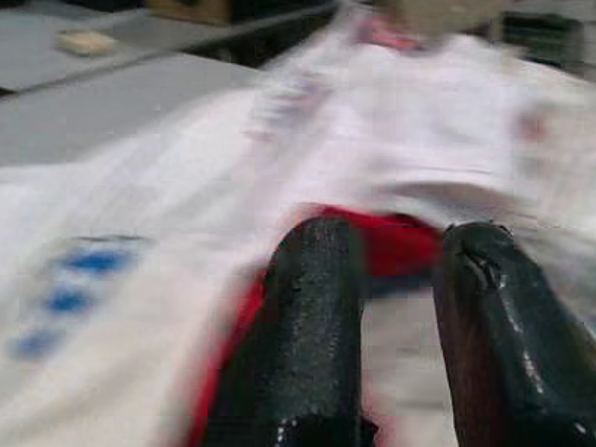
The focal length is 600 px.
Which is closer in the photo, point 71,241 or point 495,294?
point 495,294

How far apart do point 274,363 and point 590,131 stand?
27.9cm

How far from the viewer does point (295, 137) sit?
0.879 feet

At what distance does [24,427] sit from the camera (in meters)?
0.174

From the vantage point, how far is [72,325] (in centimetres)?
19.8

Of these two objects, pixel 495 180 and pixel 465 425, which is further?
pixel 495 180

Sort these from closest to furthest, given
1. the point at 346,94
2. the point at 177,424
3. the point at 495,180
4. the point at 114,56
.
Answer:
the point at 177,424, the point at 495,180, the point at 346,94, the point at 114,56

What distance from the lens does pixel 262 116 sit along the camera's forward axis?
0.302m

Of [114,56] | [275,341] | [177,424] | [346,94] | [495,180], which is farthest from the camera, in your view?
[114,56]

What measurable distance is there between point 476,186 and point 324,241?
0.454ft

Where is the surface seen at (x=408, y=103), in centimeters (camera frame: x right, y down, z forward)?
(5.0, -5.4, 26.3)

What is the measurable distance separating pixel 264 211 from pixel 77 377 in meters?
0.083

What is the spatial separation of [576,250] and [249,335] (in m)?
0.185

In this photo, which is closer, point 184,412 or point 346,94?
point 184,412

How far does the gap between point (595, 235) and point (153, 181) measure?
0.187 m

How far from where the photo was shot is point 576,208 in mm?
239

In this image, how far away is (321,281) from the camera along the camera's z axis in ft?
0.244

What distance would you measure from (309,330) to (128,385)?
12.4 cm

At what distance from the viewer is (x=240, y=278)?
197 mm

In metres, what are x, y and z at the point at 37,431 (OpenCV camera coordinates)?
(-0.071, 0.057, 0.172)

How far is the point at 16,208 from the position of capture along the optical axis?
0.282 meters

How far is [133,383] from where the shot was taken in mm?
176

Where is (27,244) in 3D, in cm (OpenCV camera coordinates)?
(-10.9, 0.8, 25.1)
